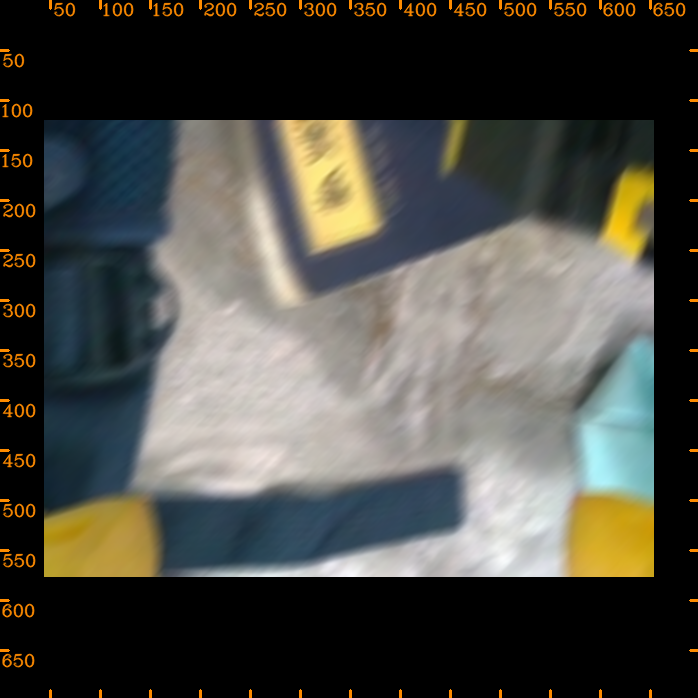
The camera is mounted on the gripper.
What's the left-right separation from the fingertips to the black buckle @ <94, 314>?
2.4 inches left, more or less.
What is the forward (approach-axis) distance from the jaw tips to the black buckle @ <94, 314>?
3.1 inches ahead.
